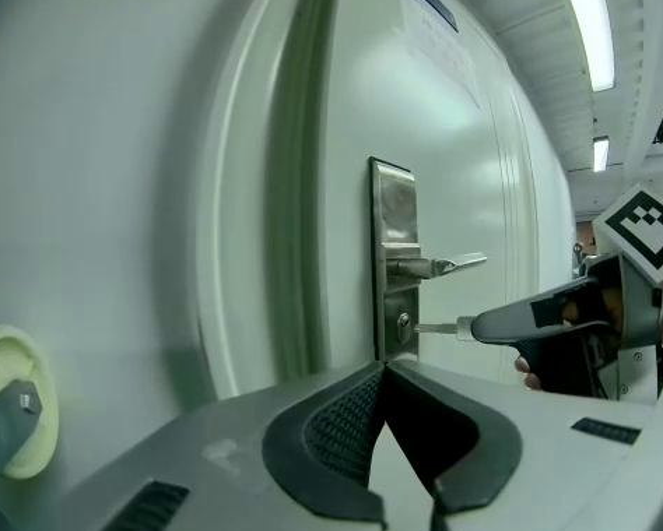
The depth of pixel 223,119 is 168 millimeters.
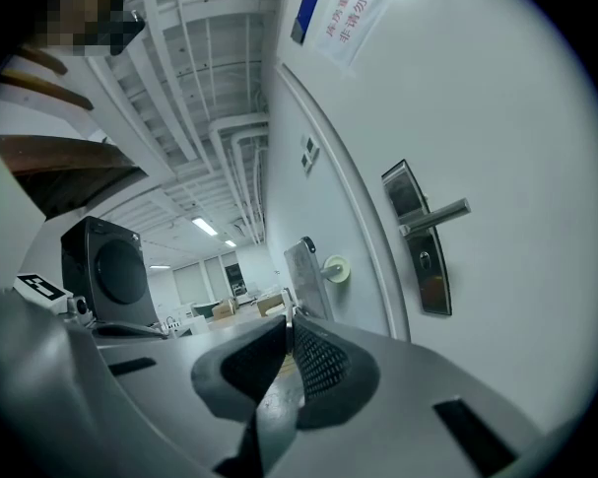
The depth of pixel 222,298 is 4356 millimeters.
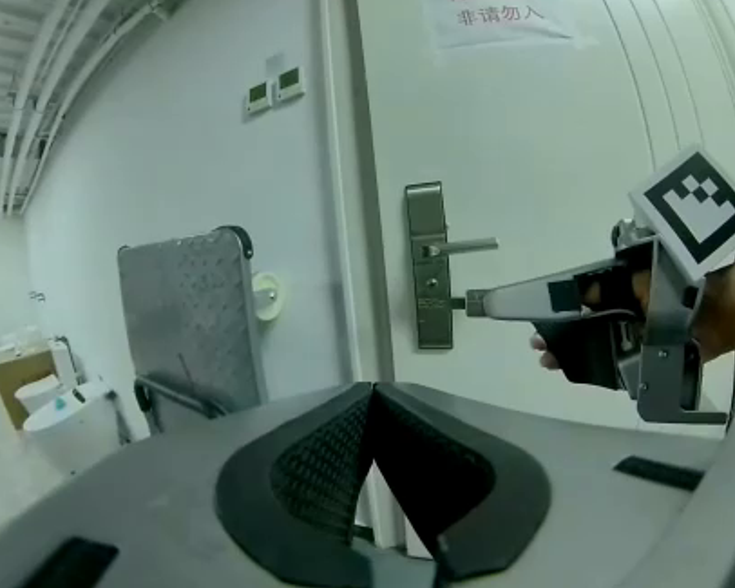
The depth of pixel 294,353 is 733 millimeters.
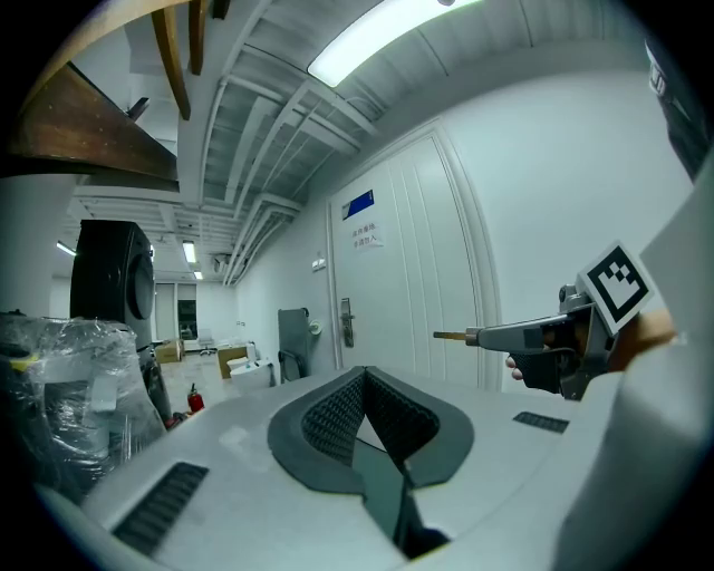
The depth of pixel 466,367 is 649 millimeters.
